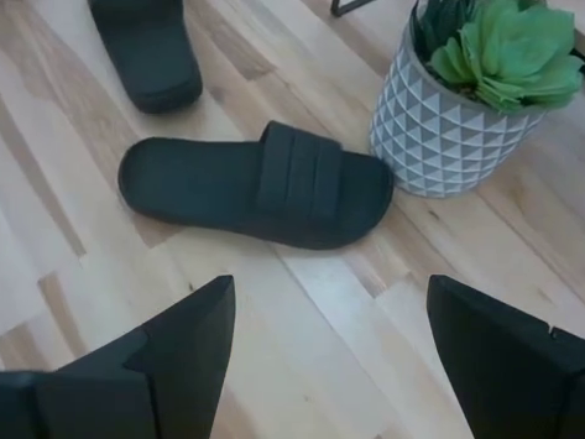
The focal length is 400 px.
Operator: Can you tell how far point <153, 339> is from the camera? Answer in millimetres. Write numbers in words.
Robot: sixty-nine millimetres
Operator: What's the straight distance from point <512, 109> over to point <273, 84>? Answer in millimetres. Write numbers in words.
Robot: two hundred fifty-two millimetres
Operator: Does point <273, 84> appear deeper in the image than point <469, 106>? (Y/N)
Robot: Y
